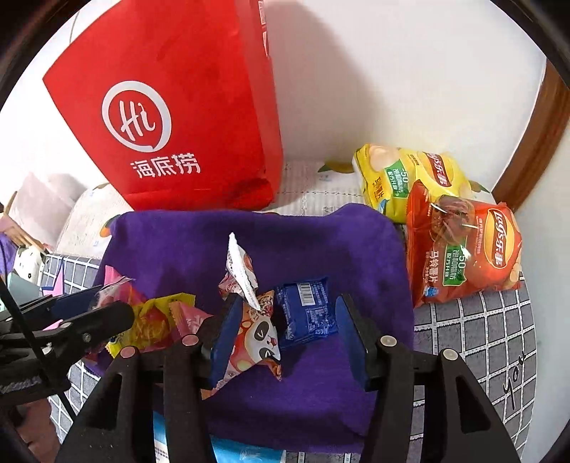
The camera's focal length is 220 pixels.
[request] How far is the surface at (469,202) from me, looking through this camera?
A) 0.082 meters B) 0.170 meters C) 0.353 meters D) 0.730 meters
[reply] B
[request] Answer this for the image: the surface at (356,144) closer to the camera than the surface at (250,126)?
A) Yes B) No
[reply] B
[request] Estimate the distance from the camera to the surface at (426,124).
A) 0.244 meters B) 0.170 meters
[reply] A
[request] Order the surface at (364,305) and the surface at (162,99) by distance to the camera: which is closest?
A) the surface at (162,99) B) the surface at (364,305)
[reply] A
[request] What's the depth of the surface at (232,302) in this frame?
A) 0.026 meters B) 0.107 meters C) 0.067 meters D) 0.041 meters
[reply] B
